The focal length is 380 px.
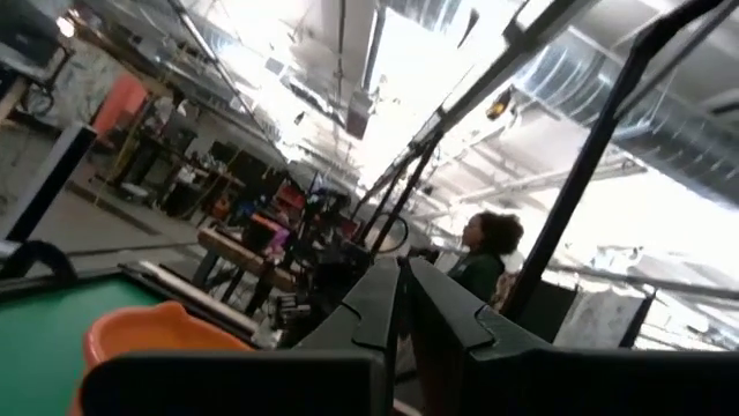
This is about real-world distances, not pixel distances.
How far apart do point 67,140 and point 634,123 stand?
3870 millimetres

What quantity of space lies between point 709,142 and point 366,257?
289.8 cm

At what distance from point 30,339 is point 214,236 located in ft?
4.61

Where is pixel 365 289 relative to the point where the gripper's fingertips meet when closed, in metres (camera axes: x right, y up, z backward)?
(-0.012, 0.002, 0.028)

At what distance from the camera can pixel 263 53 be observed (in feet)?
14.53

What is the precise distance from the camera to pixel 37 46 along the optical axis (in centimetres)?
330.5

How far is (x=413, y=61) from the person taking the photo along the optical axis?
3.24 metres

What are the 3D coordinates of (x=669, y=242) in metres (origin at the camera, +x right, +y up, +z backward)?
(3.129, -0.324, -3.893)

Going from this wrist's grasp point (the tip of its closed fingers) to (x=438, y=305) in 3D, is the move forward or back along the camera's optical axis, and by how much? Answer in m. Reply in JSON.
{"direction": "back", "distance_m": 0.035}

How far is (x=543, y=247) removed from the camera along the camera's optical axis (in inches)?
31.90

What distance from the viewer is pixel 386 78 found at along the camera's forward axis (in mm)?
3715

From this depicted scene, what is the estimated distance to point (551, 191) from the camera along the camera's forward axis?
431.4cm

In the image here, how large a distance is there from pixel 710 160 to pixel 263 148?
15.479ft

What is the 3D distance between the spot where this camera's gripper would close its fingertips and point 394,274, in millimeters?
18

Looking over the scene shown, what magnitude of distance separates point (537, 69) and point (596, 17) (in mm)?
408

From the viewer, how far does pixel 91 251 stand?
10.029 ft

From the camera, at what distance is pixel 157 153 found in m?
5.03

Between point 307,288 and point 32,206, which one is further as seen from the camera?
point 32,206

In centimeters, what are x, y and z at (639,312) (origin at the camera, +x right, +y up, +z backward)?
(181.4, -68.7, -251.2)

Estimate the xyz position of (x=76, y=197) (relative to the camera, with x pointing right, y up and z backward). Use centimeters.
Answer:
(-335.2, 16.2, -420.3)

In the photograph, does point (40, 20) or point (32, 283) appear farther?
point (40, 20)

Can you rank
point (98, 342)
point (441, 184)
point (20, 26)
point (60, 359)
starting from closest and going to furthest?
point (98, 342)
point (60, 359)
point (20, 26)
point (441, 184)

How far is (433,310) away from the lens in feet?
0.25

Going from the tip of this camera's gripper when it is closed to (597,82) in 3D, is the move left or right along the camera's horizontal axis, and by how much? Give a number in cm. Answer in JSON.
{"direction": "right", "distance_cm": 140.7}

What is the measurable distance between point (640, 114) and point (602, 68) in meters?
0.49

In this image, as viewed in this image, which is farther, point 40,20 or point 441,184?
point 441,184

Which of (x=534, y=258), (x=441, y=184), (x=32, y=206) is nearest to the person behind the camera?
(x=534, y=258)
